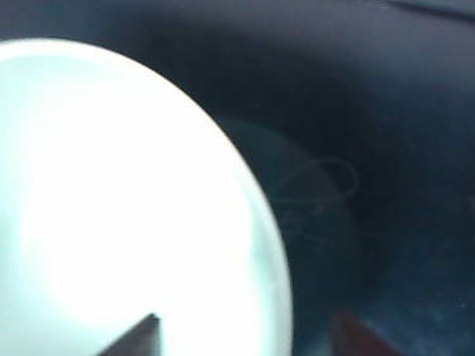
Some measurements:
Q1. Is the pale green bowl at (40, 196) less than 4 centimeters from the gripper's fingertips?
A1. no

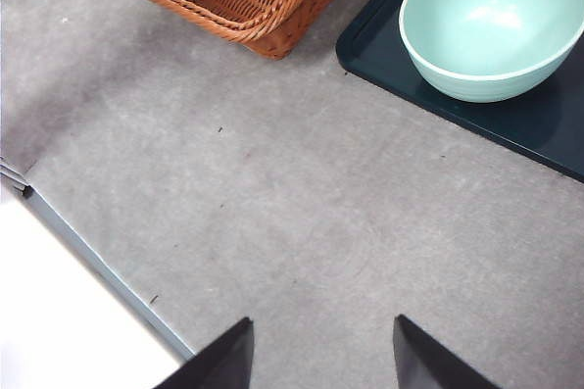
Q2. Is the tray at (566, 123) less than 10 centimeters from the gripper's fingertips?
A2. no

